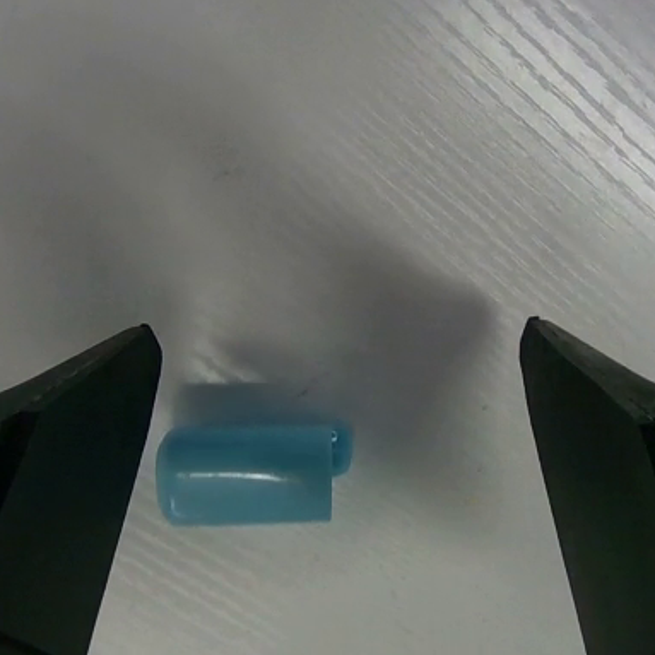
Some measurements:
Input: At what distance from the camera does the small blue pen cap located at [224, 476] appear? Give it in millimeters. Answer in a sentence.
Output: The distance from the camera to the small blue pen cap located at [224, 476] is 155 millimeters.
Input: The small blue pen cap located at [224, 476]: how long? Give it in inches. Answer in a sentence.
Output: Lengthwise, the small blue pen cap located at [224, 476] comes in at around 1.6 inches.
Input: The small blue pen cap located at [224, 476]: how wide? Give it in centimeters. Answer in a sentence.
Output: The small blue pen cap located at [224, 476] measures 2.2 centimeters across.
